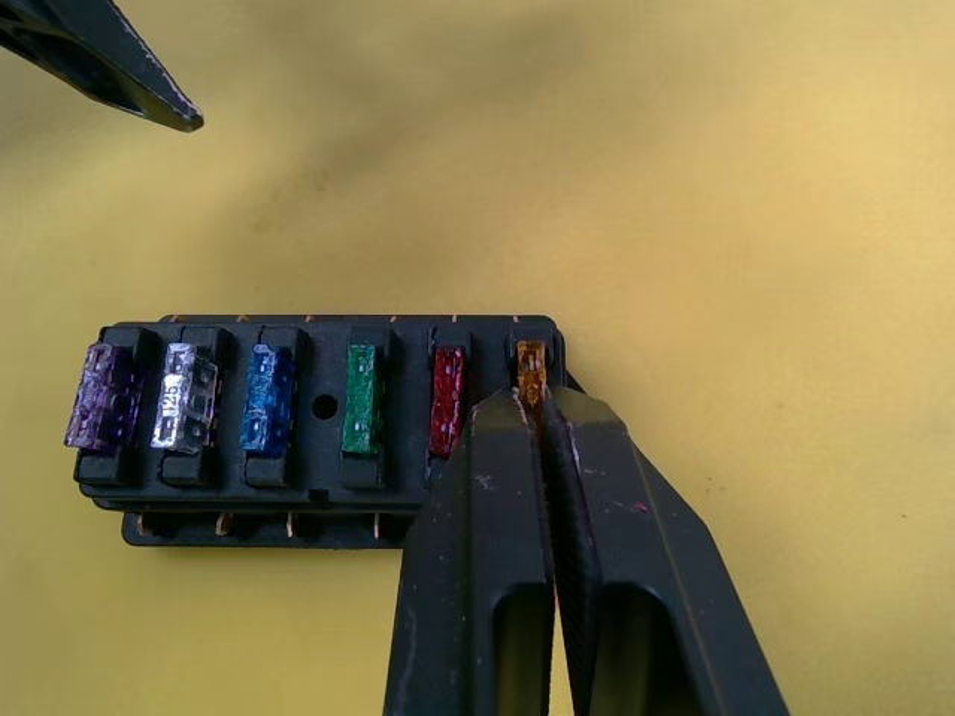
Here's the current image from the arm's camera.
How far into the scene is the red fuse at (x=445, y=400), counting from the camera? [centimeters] about 12 centimeters
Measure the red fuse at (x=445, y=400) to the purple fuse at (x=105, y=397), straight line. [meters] about 0.07 meters
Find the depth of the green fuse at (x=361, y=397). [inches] about 5 inches
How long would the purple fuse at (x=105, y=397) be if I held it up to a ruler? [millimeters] about 22 millimeters
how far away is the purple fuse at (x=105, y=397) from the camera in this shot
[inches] about 5 inches
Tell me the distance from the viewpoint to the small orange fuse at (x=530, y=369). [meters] about 0.11 meters
